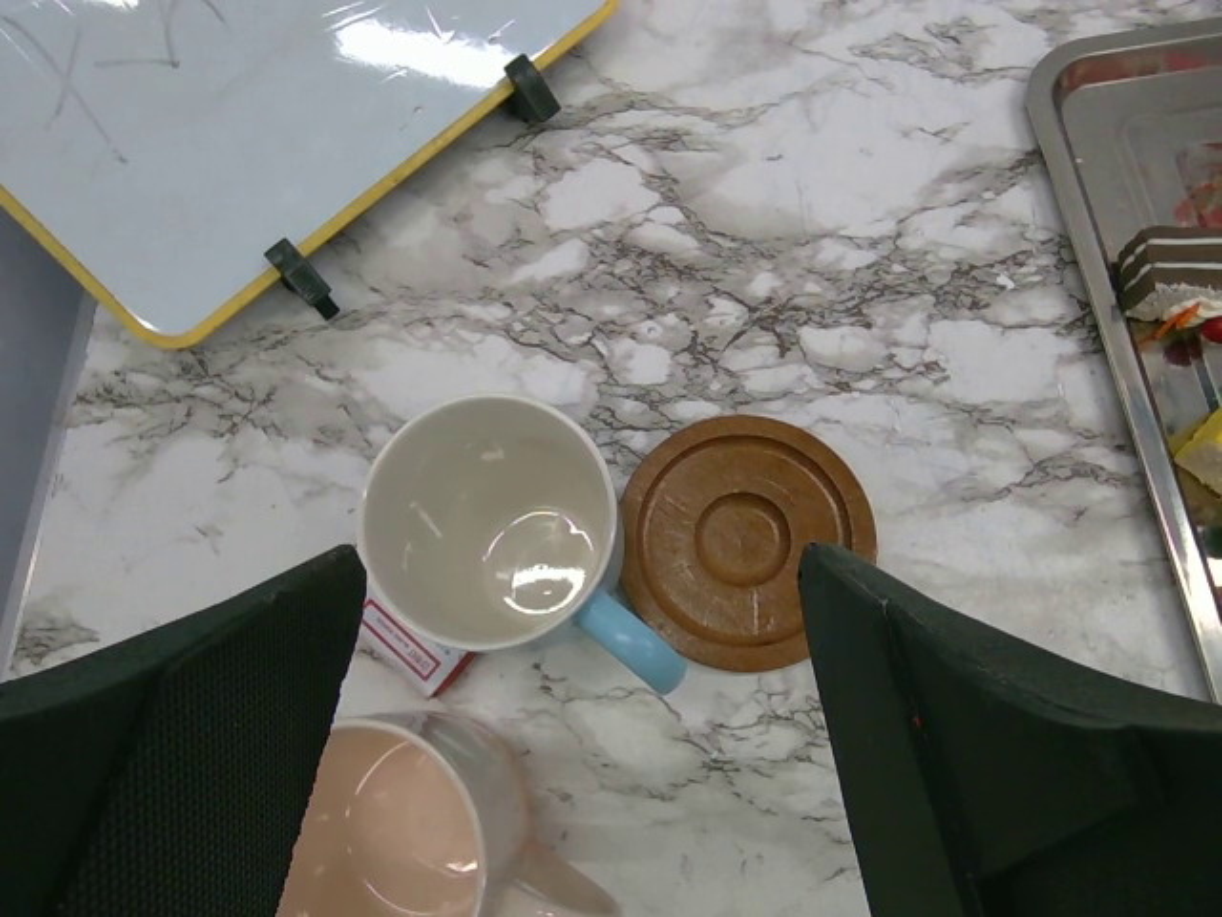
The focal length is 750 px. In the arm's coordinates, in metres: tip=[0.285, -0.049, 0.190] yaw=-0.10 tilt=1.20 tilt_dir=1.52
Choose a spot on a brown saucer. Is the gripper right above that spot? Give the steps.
Brown saucer: at (728, 501)
Going straight down, the gripper lands at: (621, 615)
Error right in the image ≈ 0.038 m
Error up in the image ≈ 0.059 m
Image right, in the arm's axes = (cos(yaw), sin(yaw)) = (cos(-0.10), sin(-0.10)) = (0.995, -0.100)
Image up, in the arm's axes = (-sin(yaw), cos(yaw)) = (0.100, 0.995)
Move = error right * image right + error up * image up = 0.038 * (0.995, -0.100) + 0.059 * (0.100, 0.995) = (0.044, 0.055) m
Target = tip + move = (0.285, -0.049) + (0.044, 0.055) = (0.329, 0.006) m
Length of the move = sqrt(0.044^2 + 0.055^2) = 0.070 m
Lined up (within 0.02 m)? 0.070 >= 0.02, so no
